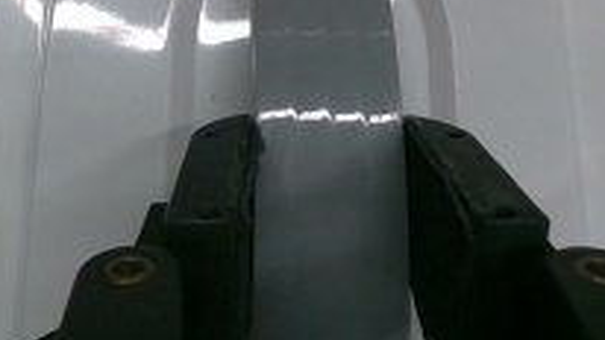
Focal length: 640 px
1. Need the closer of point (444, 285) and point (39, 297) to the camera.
point (444, 285)
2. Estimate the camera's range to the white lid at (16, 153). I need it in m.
0.124
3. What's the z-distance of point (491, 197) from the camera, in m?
0.080
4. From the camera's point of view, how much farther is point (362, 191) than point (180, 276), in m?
0.028
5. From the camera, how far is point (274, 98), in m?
0.102
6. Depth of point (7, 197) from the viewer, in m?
0.122
